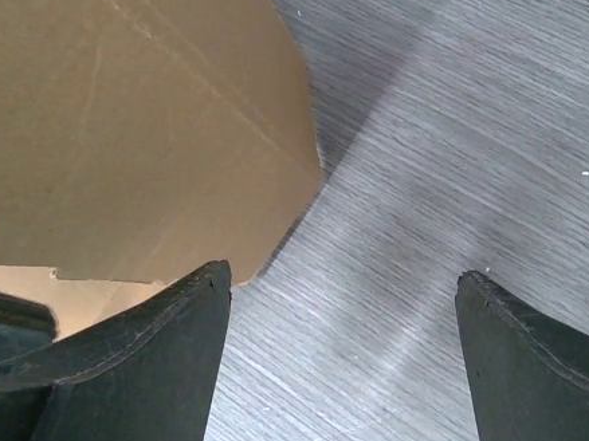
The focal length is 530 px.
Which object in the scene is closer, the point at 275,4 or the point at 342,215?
the point at 342,215

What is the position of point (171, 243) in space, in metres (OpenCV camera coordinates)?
(-0.039, 0.007, 0.171)

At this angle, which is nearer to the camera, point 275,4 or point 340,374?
point 340,374

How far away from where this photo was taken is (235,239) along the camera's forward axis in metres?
0.208

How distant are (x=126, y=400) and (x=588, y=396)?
2.67 inches

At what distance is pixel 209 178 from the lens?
0.548 feet

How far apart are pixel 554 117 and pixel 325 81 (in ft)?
0.347

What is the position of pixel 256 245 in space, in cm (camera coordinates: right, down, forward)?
(-1.6, 1.1, 23.0)

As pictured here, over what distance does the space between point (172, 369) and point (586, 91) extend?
200 mm

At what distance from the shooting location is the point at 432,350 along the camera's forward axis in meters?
0.224

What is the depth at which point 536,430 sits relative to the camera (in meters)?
0.083

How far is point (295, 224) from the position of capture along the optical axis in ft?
0.818

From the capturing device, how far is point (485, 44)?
226 mm

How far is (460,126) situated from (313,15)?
3.61 inches

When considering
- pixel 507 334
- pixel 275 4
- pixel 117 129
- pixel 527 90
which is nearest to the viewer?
pixel 507 334

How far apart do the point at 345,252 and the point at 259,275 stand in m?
0.043

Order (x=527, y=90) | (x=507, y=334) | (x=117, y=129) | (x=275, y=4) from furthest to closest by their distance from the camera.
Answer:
(x=275, y=4), (x=527, y=90), (x=117, y=129), (x=507, y=334)

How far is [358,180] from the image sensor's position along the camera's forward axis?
0.241 metres

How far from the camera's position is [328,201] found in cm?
24.5

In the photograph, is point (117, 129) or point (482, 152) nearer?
point (117, 129)

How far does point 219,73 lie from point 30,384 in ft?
0.329

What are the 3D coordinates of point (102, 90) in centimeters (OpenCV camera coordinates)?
(-4.0, -2.7, 11.5)

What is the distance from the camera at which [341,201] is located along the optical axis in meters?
0.243
